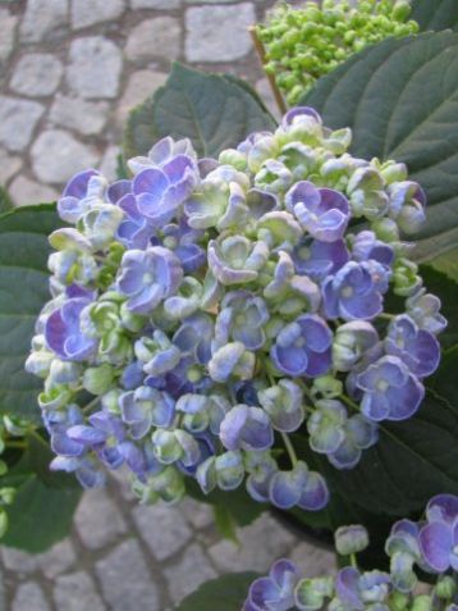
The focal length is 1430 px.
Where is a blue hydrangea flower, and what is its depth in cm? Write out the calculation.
Location: (165, 188)
Opposite edges: (141, 213), (192, 159)
Span in pixels = sqrt((192 - 141)^2 + (213 - 159)^2) = 74 px
Physical span: about 2.8 cm
Distance = focal length * physical span / span in pixels = 1430 * 2.8 / 74 = 54.1 cm
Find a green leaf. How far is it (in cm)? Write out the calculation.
Location: (197, 113)
Opposite edges: (127, 124), (262, 104)
Span in pixels = sqrt((262 - 127)^2 + (124 - 104)^2) = 136 px
Physical span: about 6.4 cm
Distance = focal length * physical span / span in pixels = 1430 * 6.4 / 136 = 67.3 cm
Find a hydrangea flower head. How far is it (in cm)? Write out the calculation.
Location: (234, 318)
Opposite edges: (50, 433), (422, 199)
Span in pixels = sqrt((422 - 50)^2 + (433 - 199)^2) = 439 px
Physical span: about 16.5 cm
Distance = focal length * physical span / span in pixels = 1430 * 16.5 / 439 = 53.7 cm
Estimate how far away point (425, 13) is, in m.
0.751
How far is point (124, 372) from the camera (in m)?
0.542
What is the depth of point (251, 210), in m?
0.538
